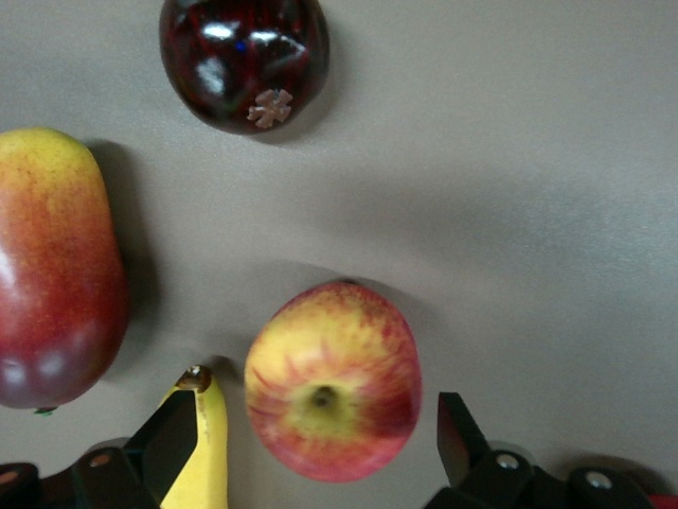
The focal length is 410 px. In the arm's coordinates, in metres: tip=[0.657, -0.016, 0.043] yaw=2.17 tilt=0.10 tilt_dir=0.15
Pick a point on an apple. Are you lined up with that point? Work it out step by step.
Apple: at (334, 393)
Where the gripper would land: (316, 414)
Offset right in the picture ≈ 0.009 m
Offset up in the picture ≈ 0.019 m
Picture right, in the arm's axes = (cos(yaw), sin(yaw)) = (cos(2.17), sin(2.17)) = (-0.564, 0.826)
Picture up, in the arm's axes = (-sin(yaw), cos(yaw)) = (-0.826, -0.564)
Move = offset right × picture right + offset up × picture up = 0.009 × (-0.564, 0.826) + 0.019 × (-0.826, -0.564) = (-0.021, -0.003) m
Target = tip + move = (0.657, -0.016) + (-0.021, -0.003) = (0.636, -0.019) m
Length of the move = √((-0.021)² + (-0.003)²) = 0.021 m
Lined up (within 0.02 m)? 0.021 ≥ 0.02, so no
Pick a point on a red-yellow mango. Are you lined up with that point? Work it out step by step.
Red-yellow mango: at (53, 281)
Where the gripper would land: (316, 414)
Offset right in the picture ≈ -0.099 m
Offset up in the picture ≈ 0.057 m
Picture right, in the arm's axes = (cos(yaw), sin(yaw)) = (cos(2.17), sin(2.17)) = (-0.564, 0.826)
Picture up, in the arm's axes = (-sin(yaw), cos(yaw)) = (-0.826, -0.564)
Move = offset right × picture right + offset up × picture up = -0.099 × (-0.564, 0.826) + 0.057 × (-0.826, -0.564) = (0.009, -0.114) m
Target = tip + move = (0.657, -0.016) + (0.009, -0.114) = (0.666, -0.130) m
Length of the move = √(0.009² + (-0.114)²) = 0.114 m
Lined up (within 0.02 m)? 0.114 ≥ 0.02, so no
